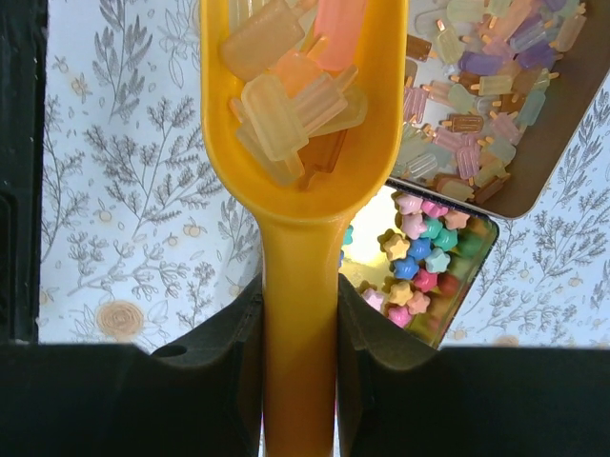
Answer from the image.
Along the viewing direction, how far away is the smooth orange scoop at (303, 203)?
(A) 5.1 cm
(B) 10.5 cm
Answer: B
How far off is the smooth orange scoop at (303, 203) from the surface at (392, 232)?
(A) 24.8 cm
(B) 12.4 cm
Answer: A
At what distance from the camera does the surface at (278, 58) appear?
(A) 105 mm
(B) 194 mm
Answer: A
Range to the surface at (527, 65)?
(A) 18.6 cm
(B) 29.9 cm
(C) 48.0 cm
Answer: B
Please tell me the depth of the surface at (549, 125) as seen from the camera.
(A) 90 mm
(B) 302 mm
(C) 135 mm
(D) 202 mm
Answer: B
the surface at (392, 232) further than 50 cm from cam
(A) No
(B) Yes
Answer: A
